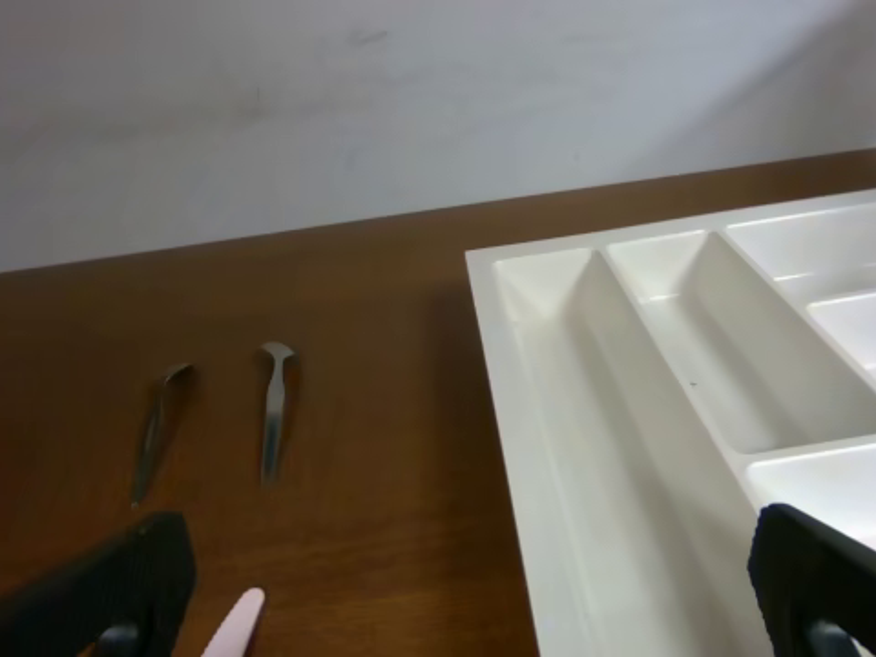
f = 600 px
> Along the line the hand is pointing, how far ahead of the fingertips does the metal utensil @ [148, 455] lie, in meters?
around 0.21 meters
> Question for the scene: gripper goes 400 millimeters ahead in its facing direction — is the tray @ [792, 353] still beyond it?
nope
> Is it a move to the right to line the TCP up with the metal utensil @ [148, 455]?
nope
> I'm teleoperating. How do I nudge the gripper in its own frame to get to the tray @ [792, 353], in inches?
right 7 inches, down 3 inches, forward 9 inches
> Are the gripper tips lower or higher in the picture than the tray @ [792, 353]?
lower
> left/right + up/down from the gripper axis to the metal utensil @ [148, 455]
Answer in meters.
left 0.20 meters, down 0.15 meters
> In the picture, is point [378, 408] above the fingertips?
yep
